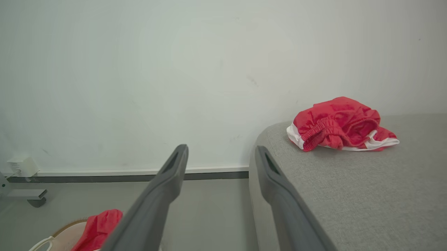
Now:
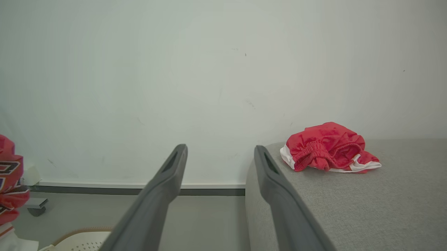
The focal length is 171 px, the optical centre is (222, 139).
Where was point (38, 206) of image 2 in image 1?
[38, 197]
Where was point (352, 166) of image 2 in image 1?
[367, 143]
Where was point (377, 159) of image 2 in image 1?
[394, 136]
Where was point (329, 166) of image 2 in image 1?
[343, 144]
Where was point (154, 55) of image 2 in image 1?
[144, 29]
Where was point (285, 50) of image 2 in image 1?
[290, 17]
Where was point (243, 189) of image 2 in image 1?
[246, 172]
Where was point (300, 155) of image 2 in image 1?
[310, 133]
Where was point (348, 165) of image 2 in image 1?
[363, 142]
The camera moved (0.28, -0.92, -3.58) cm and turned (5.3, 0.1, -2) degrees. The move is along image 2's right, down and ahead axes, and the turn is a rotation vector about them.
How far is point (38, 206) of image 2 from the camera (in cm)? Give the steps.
Same point in image 1: (38, 197)
Lens distortion: too large to triangulate
Estimated depth ≈ 65.9 cm
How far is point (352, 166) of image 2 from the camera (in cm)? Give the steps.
Same point in image 1: (367, 143)
Lens distortion: too large to triangulate
Estimated depth ≈ 33.5 cm
